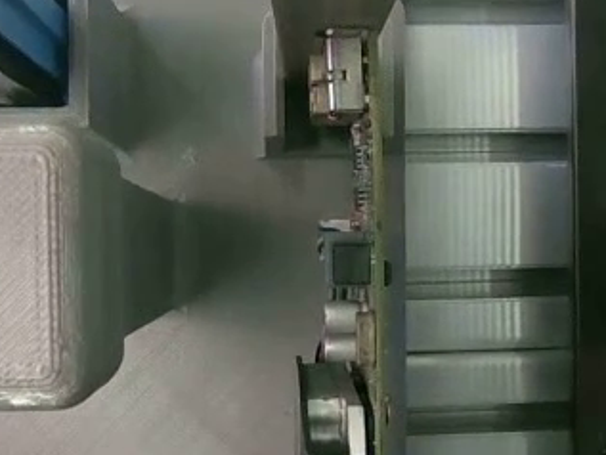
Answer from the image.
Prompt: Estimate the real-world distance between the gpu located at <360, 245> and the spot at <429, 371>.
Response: 3.7 inches

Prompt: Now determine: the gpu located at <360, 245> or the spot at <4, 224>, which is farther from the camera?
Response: the gpu located at <360, 245>

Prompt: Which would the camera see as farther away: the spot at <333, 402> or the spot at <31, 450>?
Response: the spot at <31, 450>

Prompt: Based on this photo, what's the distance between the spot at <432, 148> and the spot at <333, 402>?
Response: 4.2 inches

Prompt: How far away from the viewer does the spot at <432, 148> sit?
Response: 8.7 inches

